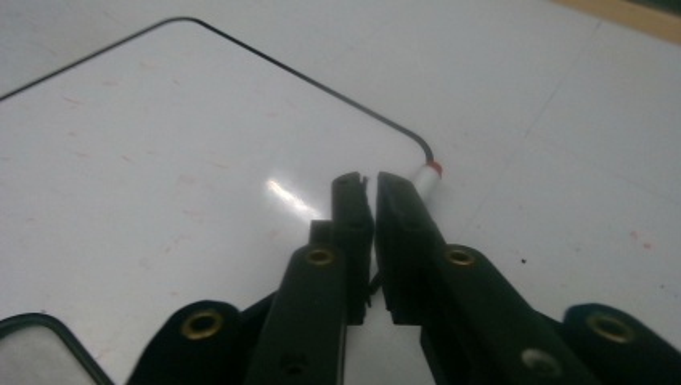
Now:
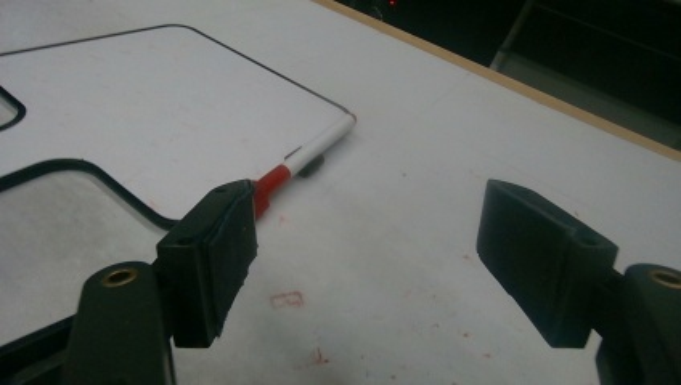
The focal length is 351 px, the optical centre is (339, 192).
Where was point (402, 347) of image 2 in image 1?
out of view
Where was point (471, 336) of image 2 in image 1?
out of view
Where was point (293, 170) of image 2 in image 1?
hidden
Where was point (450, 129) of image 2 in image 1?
[585, 146]
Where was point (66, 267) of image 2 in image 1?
out of view
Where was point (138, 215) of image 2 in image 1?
out of view
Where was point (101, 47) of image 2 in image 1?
[80, 80]
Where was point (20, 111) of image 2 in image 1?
out of view
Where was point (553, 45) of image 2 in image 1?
out of view
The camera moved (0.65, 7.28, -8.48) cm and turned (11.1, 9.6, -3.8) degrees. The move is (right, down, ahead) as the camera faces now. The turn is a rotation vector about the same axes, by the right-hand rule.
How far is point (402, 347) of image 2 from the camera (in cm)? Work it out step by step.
In image 1: out of view, so can't triangulate
Depth ≈ 14.5 cm
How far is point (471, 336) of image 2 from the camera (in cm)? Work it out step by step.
In image 1: out of view, so can't triangulate
Depth ≈ 15.5 cm
